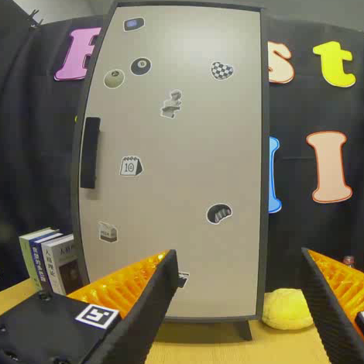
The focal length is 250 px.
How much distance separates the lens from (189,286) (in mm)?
473

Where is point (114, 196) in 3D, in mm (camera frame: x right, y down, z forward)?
(-130, 33, 474)

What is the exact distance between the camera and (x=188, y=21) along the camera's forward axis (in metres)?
0.47

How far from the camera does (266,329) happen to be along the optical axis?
557mm

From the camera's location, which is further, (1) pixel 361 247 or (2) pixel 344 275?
(1) pixel 361 247

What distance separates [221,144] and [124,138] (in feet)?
0.61

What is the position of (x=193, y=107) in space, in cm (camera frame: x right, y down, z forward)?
(1.8, -16.3, 46.7)

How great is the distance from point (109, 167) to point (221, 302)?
378 mm

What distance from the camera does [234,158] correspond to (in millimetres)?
464

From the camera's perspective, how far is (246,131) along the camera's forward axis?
1.514 feet

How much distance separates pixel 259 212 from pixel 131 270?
0.37 m

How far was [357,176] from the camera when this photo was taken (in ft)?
2.57

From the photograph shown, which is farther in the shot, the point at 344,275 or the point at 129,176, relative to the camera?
the point at 129,176

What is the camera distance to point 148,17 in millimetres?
477

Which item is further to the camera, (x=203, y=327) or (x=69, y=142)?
(x=69, y=142)

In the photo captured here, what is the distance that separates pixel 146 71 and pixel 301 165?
668 millimetres

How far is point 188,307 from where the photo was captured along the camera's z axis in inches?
18.64
